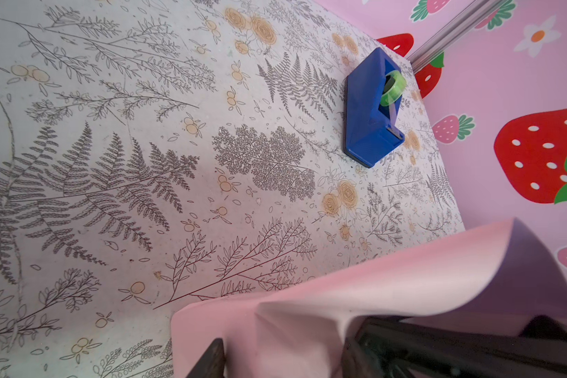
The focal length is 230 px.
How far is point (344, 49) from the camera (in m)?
0.433
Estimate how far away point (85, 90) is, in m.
0.183
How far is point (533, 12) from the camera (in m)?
0.479
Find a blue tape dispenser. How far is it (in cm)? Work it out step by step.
Pixel: (375, 82)
Opposite edges: (346, 106), (398, 109)
Apparent size = √((398 - 346)² + (109 - 106)²) = 52 px
Actual size ≈ 7.5 cm
Depth = focal length × actual size / apparent size = 230 × 7.5 / 52 = 33.2 cm
